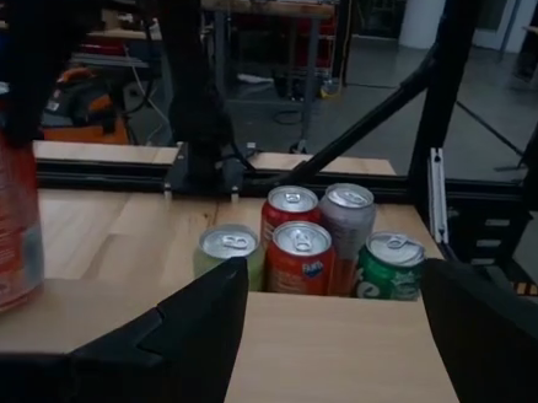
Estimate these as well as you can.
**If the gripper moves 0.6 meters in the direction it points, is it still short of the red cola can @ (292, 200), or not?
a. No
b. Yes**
a

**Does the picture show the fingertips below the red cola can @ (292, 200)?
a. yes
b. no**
a

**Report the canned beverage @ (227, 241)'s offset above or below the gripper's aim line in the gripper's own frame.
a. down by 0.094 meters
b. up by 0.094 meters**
a

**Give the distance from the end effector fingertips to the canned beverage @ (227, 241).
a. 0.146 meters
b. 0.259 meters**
b

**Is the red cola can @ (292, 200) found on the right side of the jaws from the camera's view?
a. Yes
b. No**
b

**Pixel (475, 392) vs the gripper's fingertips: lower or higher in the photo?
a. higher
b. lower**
b

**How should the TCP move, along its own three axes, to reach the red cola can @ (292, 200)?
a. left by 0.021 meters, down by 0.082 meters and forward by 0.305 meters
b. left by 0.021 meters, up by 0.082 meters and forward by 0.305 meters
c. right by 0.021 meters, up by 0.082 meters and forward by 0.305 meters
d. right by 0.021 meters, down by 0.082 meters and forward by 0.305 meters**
a

